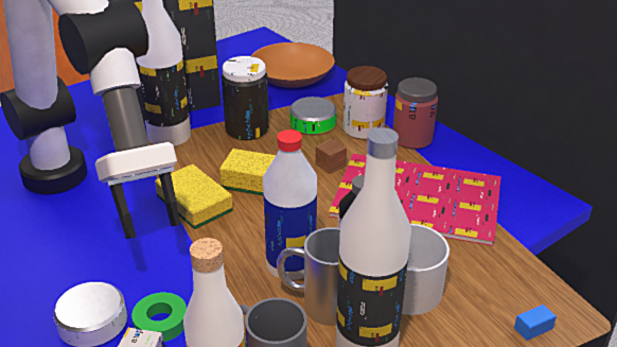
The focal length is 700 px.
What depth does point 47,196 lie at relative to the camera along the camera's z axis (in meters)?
1.102

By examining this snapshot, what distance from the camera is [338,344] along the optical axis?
0.838 m

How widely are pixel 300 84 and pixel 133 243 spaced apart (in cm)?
50.2

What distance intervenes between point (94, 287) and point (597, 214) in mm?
955

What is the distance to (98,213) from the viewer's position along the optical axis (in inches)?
42.05

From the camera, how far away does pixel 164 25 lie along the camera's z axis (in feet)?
3.658

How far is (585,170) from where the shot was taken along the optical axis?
1344 millimetres

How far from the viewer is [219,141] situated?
1.236 meters

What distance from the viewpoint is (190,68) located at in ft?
4.175

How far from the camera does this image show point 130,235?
2.828 feet

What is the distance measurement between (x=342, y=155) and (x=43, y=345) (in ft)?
1.769

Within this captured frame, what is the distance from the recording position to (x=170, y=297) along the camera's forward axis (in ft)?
2.945

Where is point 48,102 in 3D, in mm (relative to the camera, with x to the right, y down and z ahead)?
(-382, -104, 1034)

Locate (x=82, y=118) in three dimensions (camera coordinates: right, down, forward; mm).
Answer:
(-418, -102, 1299)

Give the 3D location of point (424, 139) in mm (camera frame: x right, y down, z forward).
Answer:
(199, -58, 1206)

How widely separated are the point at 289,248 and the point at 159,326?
185 mm
